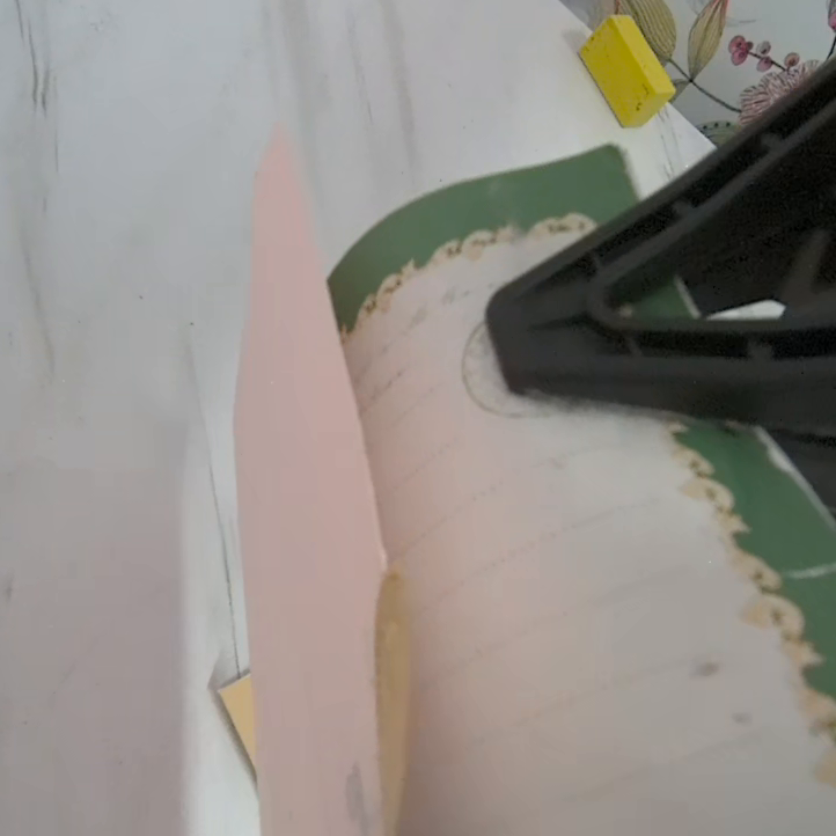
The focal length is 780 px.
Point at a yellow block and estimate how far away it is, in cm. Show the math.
Position in the image: (618, 57)
Edges: (600, 27), (653, 114)
Span in pixels = sqrt((653 - 600)^2 + (114 - 27)^2) = 102 px
Real span ≈ 6.4 cm
Depth = focal length * real span / span in pixels = 780 * 6.4 / 102 = 48.9 cm
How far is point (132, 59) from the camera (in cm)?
32.5
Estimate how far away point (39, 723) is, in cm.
21.8
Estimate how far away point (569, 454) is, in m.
0.101
